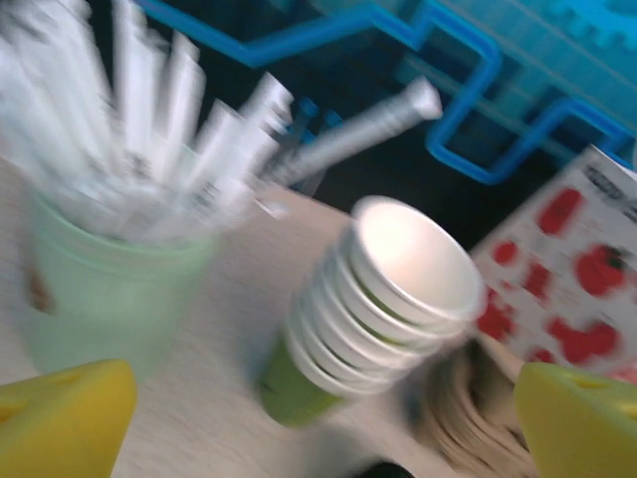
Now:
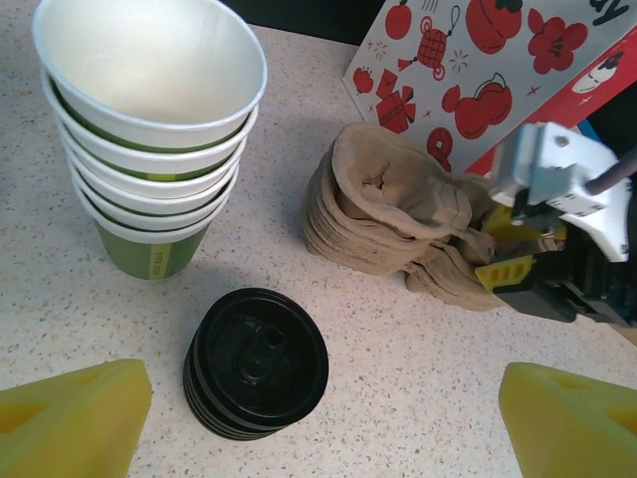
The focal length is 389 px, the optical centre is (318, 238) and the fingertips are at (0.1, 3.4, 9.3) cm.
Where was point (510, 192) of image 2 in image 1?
out of view
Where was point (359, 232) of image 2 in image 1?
[491, 432]
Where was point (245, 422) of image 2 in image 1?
out of view
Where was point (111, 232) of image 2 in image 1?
[296, 363]
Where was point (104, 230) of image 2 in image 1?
[288, 362]
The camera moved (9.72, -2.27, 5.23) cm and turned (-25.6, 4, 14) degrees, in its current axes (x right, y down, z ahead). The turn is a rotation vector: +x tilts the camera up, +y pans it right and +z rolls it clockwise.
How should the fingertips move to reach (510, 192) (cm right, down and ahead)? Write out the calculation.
Match in image 1: out of view, so can't triangulate
Depth by eye ≈ 20.6 cm
Right of the camera = (x - centre x) · depth / focal length = (510 - 318) · 20.6 / 389 = 10.2 cm
Down from the camera = (y - centre y) · depth / focal length = (192 - 238) · 20.6 / 389 = -2.4 cm
From the fingertips = (right, down, depth) - fingertips = (10.2, -2.4, 20.6) - (0.1, 3.4, 9.3) = (10.1, -5.8, 11.3) cm
Would closing now pinch that exact spot? no
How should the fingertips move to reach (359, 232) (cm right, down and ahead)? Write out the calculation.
Match in image 1: (491, 432)
Lens distortion: small
Without the rotation = (491, 432) rotated by (25.6, -4, -14) degrees = (463, 205)
Parallax in x = 463 - 359 = 104 px
Pixels from centre = 463 - 318 = 145 px
Depth = (focal length · move right - pixels from centre · move ahead) / parallax = (389 · 9.72 - 145 · 5.23) / 104 = (3781.08 - 758.35) / 104 = 3022.73 / 104 = 29.1 cm
Right of the camera = (x - centre x) · depth / focal length = (359 - 318) · 29.1 / 389 = 3.1 cm
Down from the camera = (y - centre y) · depth / focal length = (232 - 238) · 29.1 / 389 = -0.4 cm
From the fingertips = (right, down, depth) - fingertips = (3.1, -0.4, 29.1) - (0.1, 3.4, 9.3) = (3.0, -3.8, 19.8) cm
Would closing now pinch that exact spot? no
